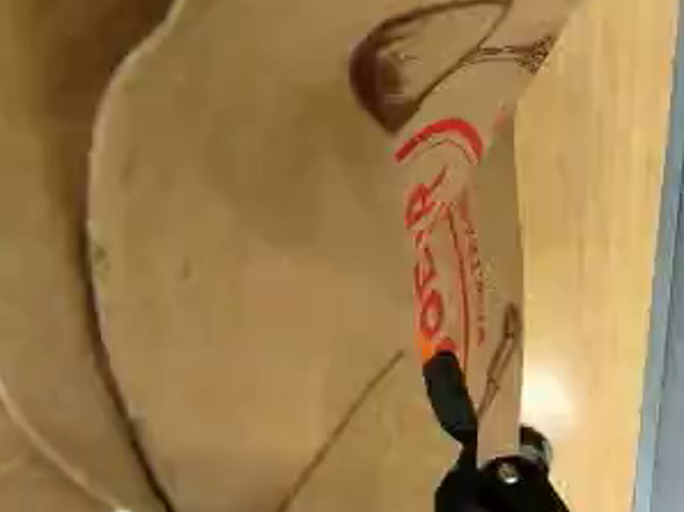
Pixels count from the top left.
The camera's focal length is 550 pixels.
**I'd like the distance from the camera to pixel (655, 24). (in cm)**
~42.4 centimeters.

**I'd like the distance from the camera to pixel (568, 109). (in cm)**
~46.4 centimeters.

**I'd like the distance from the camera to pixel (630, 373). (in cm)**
~55.6 centimeters.

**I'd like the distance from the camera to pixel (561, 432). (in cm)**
~59.2 centimeters.

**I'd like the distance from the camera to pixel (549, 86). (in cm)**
~46.0 centimeters.

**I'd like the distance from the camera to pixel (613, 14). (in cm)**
~42.4 centimeters.

